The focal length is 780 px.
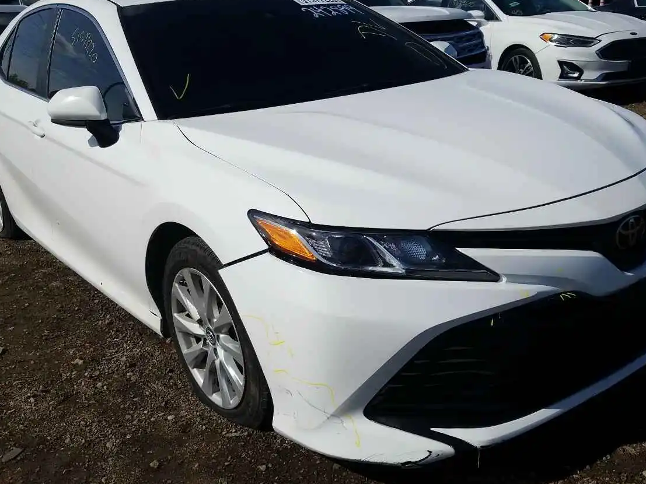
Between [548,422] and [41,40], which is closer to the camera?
[548,422]

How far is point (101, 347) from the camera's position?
3778 millimetres

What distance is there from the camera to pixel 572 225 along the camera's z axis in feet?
7.44

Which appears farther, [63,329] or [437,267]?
[63,329]

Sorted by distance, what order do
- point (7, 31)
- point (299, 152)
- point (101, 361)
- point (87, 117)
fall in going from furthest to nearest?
point (7, 31), point (101, 361), point (87, 117), point (299, 152)

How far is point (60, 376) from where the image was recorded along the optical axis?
3.54 m

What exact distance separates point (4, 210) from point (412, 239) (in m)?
3.69

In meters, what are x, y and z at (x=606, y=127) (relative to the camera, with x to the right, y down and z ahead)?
(1.08, -0.44, 2.94)

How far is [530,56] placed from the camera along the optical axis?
9.40 metres

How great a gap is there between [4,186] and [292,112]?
251cm

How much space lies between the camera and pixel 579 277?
2.25 m

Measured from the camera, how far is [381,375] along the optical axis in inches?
88.9

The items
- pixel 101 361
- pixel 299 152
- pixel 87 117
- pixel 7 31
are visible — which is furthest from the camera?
pixel 7 31

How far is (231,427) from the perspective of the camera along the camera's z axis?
3000 mm

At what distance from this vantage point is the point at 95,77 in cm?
348

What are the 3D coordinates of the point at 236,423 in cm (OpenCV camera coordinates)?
(-31, 65, 282)

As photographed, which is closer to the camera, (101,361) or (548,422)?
(548,422)

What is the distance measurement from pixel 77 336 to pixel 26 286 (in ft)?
2.97

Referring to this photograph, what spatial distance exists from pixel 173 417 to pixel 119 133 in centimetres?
115

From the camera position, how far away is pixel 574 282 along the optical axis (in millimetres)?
2248

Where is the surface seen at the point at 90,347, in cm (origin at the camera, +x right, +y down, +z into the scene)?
(-112, 51, 380)

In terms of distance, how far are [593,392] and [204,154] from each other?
150 cm

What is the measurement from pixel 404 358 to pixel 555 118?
4.20 ft
